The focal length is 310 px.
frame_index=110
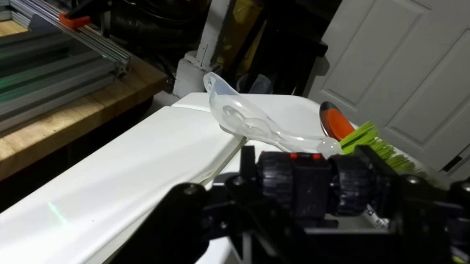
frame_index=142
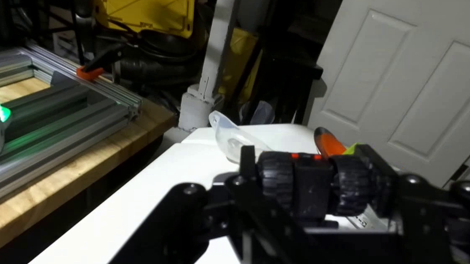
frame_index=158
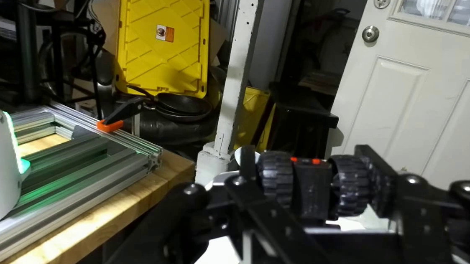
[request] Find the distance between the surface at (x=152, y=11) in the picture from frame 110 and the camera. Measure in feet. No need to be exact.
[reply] About 5 feet
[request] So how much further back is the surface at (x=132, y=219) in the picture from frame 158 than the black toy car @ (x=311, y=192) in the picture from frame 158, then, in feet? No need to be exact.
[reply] About 1 foot
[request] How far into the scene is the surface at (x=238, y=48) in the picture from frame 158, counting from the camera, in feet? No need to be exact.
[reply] About 5 feet
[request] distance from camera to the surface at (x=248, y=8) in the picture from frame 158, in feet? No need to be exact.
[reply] About 5 feet
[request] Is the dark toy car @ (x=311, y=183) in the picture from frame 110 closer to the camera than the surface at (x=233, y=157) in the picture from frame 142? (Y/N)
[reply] Y
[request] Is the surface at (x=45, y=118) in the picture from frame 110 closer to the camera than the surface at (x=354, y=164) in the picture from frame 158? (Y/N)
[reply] N
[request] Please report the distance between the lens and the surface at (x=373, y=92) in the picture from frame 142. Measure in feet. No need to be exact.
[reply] About 5 feet
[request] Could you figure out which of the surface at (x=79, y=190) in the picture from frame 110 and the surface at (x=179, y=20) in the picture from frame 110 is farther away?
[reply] The surface at (x=179, y=20) in the picture from frame 110
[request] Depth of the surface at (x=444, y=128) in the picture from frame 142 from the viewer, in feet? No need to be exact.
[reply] About 4 feet
